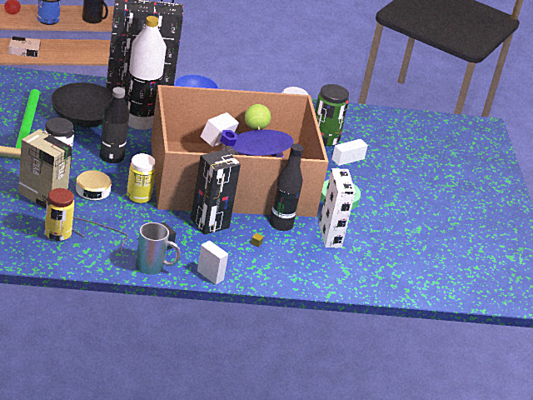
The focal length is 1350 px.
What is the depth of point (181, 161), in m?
3.237
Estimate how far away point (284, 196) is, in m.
3.264
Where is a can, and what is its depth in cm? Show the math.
Location: (93, 185)
Edge pixels: (76, 185), (110, 185)
Size in pixels = 110 - 76 = 34 px
True size ≈ 8.3 cm
Depth = focal length · true size / size in pixels = 1350 · 8.3 / 34 = 329.6 cm
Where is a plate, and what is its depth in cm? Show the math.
Location: (262, 142)
Edge pixels: (235, 144), (293, 140)
Size in pixels = √((293 - 235)² + (144 - 140)²) = 58 px
True size ≈ 14.7 cm
Depth = focal length · true size / size in pixels = 1350 · 14.7 / 58 = 342.2 cm
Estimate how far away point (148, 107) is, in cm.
354.4
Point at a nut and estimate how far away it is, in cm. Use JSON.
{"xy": [228, 137], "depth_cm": 336.8}
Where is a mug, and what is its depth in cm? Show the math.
Location: (154, 248)
Edge pixels: (158, 223), (158, 272)
Size in pixels = 272 - 223 = 49 px
True size ≈ 11.3 cm
Depth = focal length · true size / size in pixels = 1350 · 11.3 / 49 = 311.3 cm
